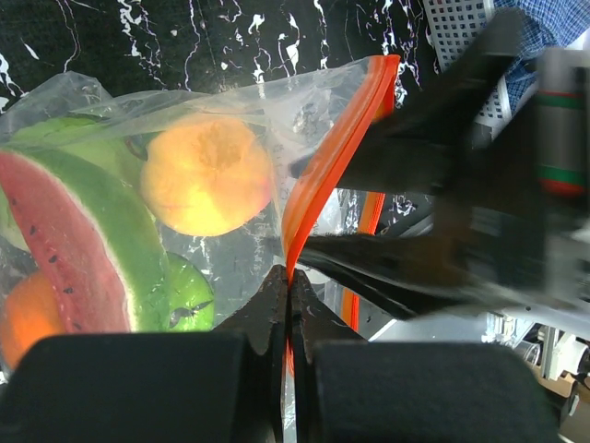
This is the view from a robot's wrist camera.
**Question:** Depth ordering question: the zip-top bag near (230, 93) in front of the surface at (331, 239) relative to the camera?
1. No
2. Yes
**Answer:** 1

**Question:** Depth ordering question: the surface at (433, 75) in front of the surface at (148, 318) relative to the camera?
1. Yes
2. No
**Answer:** 2

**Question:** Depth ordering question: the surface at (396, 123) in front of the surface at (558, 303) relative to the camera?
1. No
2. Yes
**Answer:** 1

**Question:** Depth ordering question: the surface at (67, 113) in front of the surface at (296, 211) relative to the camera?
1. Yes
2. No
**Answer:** 2

